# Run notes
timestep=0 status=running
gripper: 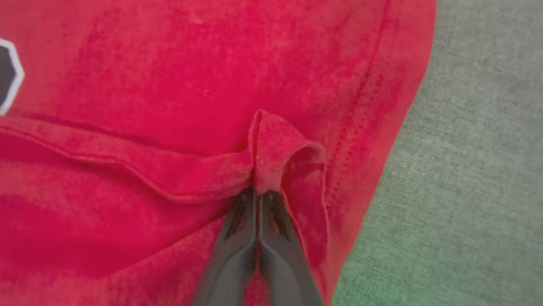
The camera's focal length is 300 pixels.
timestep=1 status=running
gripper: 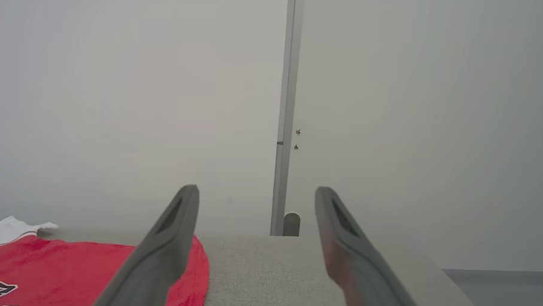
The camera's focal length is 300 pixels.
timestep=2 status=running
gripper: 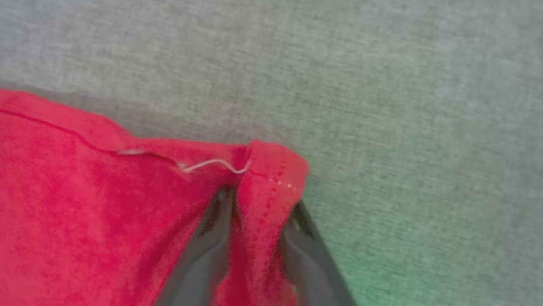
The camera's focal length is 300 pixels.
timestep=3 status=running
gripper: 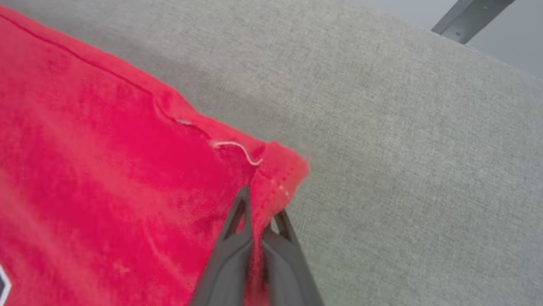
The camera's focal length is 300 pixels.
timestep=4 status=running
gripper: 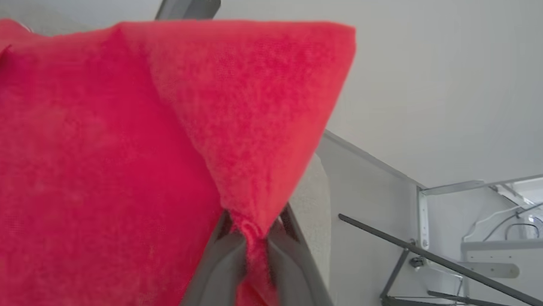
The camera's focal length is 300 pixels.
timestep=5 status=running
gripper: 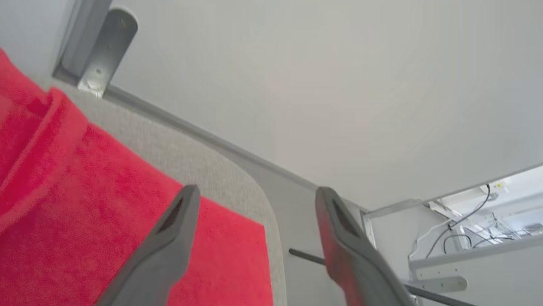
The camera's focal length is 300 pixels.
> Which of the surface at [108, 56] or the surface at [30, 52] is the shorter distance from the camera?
The surface at [30, 52].
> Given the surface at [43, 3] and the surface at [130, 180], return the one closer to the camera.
The surface at [130, 180].
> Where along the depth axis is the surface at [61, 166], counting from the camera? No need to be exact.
0.14 m.
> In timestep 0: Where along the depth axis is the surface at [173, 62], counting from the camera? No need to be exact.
0.10 m.
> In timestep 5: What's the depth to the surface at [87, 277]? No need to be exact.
0.13 m.
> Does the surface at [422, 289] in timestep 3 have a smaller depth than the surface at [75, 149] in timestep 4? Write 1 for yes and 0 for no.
0
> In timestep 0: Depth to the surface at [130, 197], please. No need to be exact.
0.10 m.
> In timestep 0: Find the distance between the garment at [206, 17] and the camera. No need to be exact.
0.11 m.
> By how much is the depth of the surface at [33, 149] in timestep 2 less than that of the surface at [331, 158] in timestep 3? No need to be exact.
0.10 m.
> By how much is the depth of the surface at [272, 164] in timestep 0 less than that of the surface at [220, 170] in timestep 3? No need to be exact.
0.07 m.
